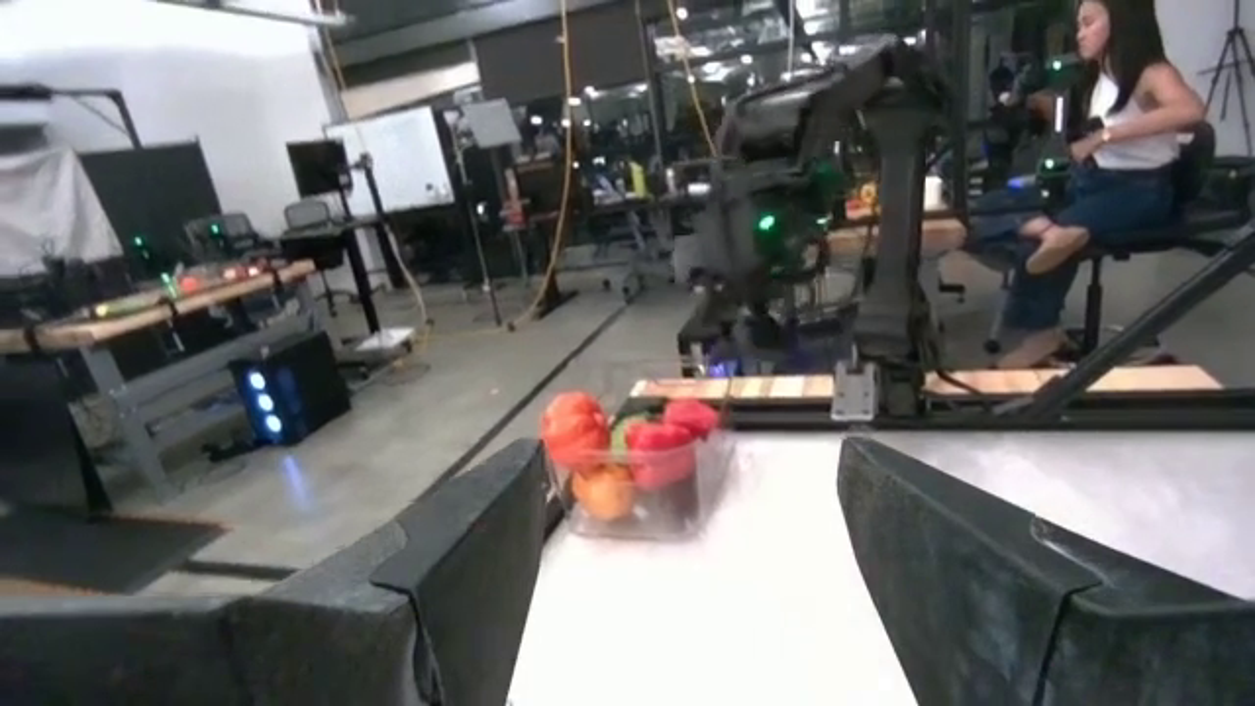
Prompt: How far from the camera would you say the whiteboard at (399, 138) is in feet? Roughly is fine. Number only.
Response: 15

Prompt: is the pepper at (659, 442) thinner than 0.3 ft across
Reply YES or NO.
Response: YES

